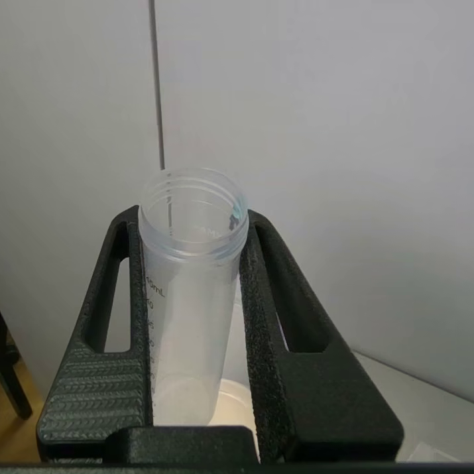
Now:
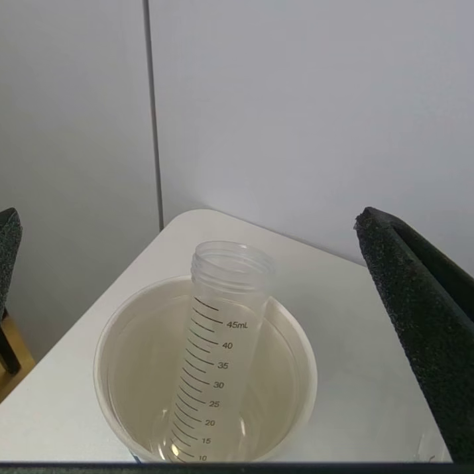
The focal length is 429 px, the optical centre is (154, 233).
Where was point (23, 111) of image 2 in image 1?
[52, 198]
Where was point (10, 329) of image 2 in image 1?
[23, 374]
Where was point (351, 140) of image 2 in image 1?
[325, 252]
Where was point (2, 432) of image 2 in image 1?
out of view
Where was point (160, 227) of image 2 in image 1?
hidden
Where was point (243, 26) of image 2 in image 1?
[238, 163]
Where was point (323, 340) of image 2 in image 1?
hidden
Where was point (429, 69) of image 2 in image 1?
[379, 210]
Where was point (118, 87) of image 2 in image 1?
[136, 191]
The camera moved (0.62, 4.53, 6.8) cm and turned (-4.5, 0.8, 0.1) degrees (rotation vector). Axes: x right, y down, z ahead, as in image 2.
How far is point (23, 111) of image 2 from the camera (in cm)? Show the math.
Match in image 1: (52, 198)
Lens distortion: small
Without the rotation = (52, 198) rotated by (4.5, -0.8, -0.1) degrees = (45, 164)
Parallax in y = 164 - 111 = 53 px
Pixels from centre = 164 - 233 = -69 px
Depth = (focal length · move down - pixels from centre · move ahead) / parallax = (429 · 4.53 - (-69) · 6.8) / 53 = (1943.37 - (-469.2)) / 53 = 2412.57 / 53 = 45.5 cm
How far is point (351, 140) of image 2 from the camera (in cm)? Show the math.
Match in image 1: (325, 252)
Lens distortion: small
Without the rotation = (325, 252) rotated by (4.5, -0.8, -0.1) degrees = (318, 218)
Parallax in y = 218 - 140 = 78 px
Pixels from centre = 218 - 233 = -15 px
Depth = (focal length · move down - pixels from centre · move ahead) / parallax = (429 · 4.53 - (-15) · 6.8) / 78 = (1943.37 - (-102)) / 78 = 2045.37 / 78 = 26.2 cm
